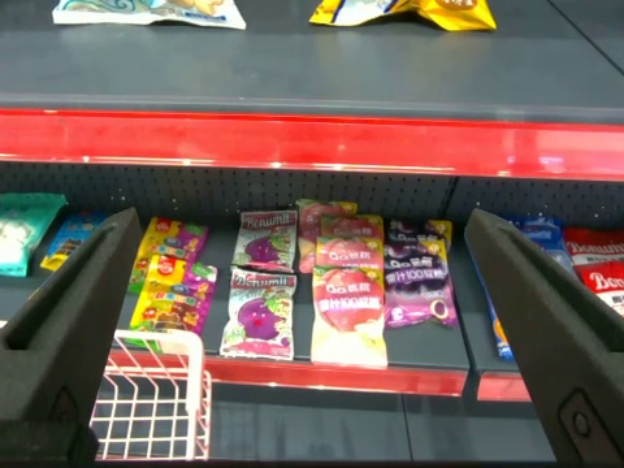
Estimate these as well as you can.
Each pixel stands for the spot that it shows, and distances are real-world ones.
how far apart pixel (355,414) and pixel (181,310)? Around 33.4 centimeters.
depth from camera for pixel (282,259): Pixel (282,259) sits about 72.1 centimeters away.
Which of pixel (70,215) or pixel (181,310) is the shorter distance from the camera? Pretty sure it's pixel (181,310).
